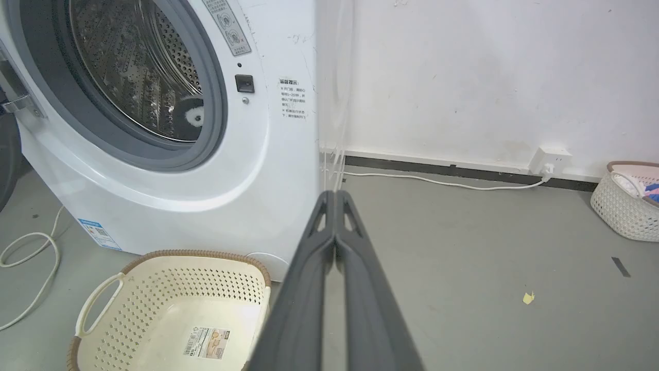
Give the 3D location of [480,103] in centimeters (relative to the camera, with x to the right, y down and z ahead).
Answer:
(47.2, -24.2, 76.9)

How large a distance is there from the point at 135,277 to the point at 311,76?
522mm

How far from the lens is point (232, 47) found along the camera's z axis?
29.5 centimetres

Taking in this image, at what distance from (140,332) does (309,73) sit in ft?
1.979

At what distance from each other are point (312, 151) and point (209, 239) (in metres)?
0.332

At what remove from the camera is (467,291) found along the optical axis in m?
0.606

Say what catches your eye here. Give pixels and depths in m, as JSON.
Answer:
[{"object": "barcode sticker", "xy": [208, 342], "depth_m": 0.504}, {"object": "basket", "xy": [169, 303], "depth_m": 0.555}]

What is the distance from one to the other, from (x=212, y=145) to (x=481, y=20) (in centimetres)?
73.5

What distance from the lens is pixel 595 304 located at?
0.568m

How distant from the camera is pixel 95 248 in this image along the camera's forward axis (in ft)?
2.234

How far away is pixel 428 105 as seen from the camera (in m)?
0.797

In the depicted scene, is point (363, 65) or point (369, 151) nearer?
point (363, 65)

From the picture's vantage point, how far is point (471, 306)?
0.575 m

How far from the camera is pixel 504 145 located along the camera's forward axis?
2.741ft

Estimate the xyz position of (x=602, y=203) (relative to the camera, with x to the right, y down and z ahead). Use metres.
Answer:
(0.899, 0.073, 0.779)

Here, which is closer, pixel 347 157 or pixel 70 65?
pixel 70 65

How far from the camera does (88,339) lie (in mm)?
393

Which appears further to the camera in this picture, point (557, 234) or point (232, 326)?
point (557, 234)
